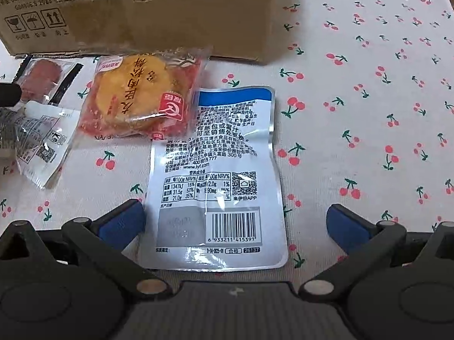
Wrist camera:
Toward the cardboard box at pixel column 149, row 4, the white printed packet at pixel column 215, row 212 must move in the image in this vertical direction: up.
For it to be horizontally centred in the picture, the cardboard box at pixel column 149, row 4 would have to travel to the right.
